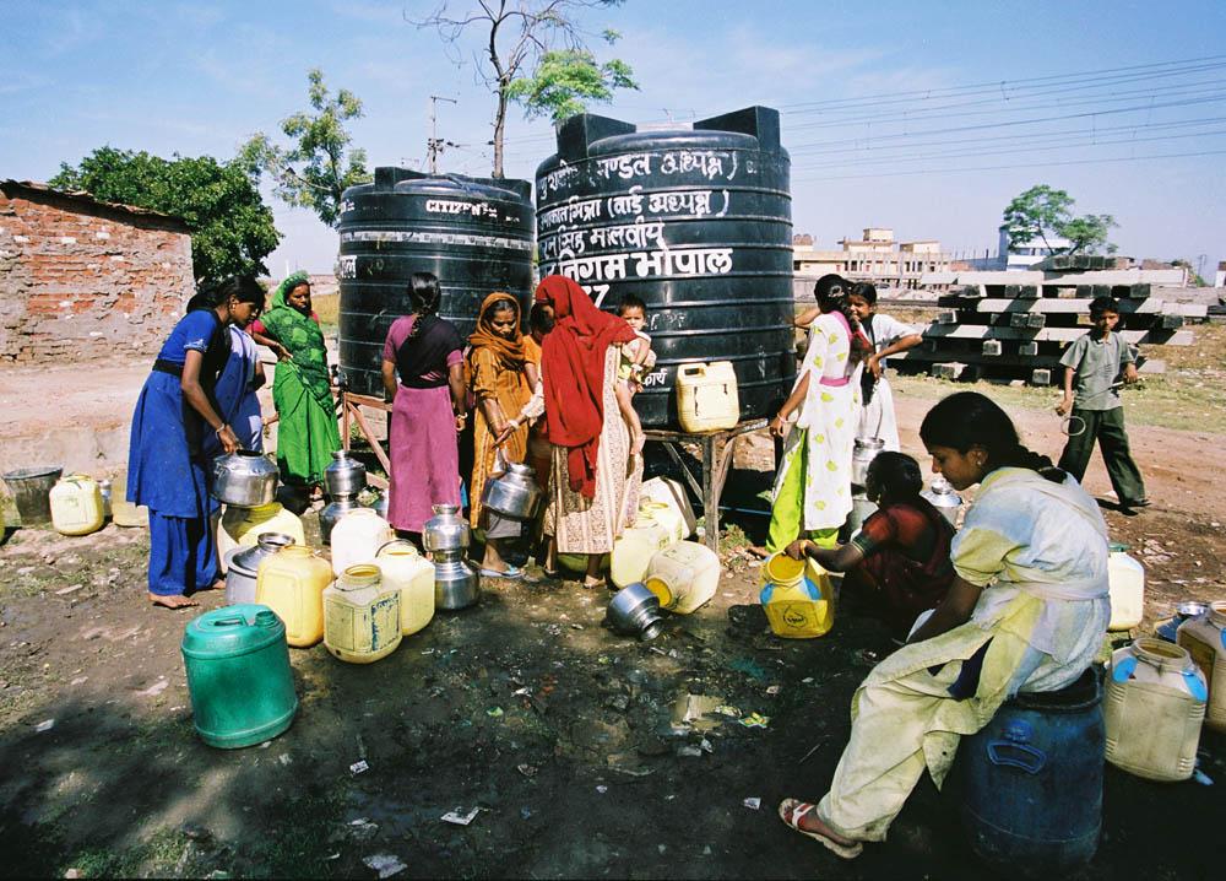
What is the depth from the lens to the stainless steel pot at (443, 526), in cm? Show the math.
Edge pixels: (446, 504), (446, 552)
True size across the view ≈ 27.1 cm
Apparent size = 552 - 504 = 48 px
Focal length ≈ 740 px
Distance = focal length · true size / apparent size = 740 · 27.1 / 48 = 417.8 cm
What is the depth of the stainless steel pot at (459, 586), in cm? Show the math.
Edge pixels: (454, 554), (454, 611)
True size across the view ≈ 32.2 cm
Apparent size = 611 - 554 = 57 px
Distance = focal length · true size / apparent size = 740 · 32.2 / 57 = 418.0 cm
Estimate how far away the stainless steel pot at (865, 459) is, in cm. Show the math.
Edge pixels: (870, 437), (864, 487)
True size across the view ≈ 34.0 cm
Apparent size = √((870 - 864)² + (487 - 437)²) = 50 px
Distance = focal length · true size / apparent size = 740 · 34.0 / 50 = 503.2 cm
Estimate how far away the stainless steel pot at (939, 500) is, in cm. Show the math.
Edge pixels: (928, 482), (961, 516)
True size across the view ≈ 29.6 cm
Apparent size = √((961 - 928)² + (516 - 482)²) = 47 px
Distance = focal length · true size / apparent size = 740 · 29.6 / 47 = 466.0 cm
